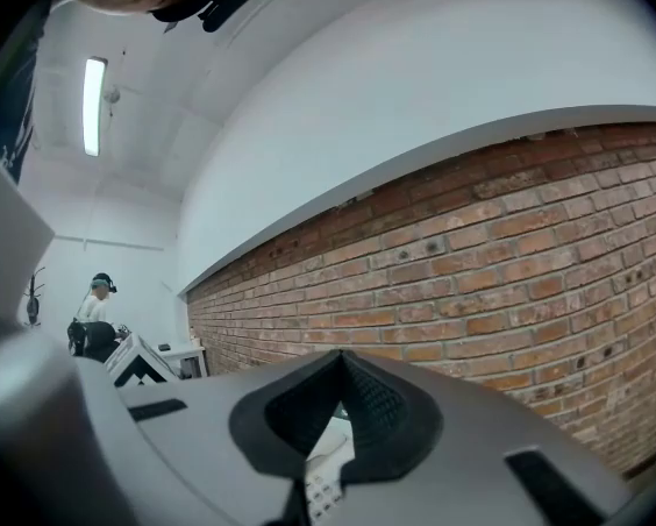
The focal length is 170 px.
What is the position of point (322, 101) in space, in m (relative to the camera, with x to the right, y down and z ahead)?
(-0.033, -0.682, 0.593)

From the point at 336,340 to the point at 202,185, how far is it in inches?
82.37

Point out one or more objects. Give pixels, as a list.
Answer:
- phone (328, 468)

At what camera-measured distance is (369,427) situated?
70mm

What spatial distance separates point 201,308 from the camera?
1696 mm

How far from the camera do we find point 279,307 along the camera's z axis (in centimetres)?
83.3

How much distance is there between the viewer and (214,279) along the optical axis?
145.0cm

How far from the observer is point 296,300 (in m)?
0.766

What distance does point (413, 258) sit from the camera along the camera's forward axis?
484 millimetres

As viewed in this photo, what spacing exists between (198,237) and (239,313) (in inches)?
35.65

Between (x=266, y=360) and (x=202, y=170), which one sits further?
(x=202, y=170)

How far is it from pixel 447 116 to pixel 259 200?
0.767m

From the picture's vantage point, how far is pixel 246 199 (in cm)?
86.7

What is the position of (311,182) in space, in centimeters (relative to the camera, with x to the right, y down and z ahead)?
(-6.0, -27.6, 57.1)

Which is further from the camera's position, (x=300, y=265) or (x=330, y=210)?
(x=300, y=265)

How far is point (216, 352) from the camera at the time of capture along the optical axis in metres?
1.376

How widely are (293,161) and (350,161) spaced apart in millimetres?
287

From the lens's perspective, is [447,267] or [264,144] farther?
[264,144]
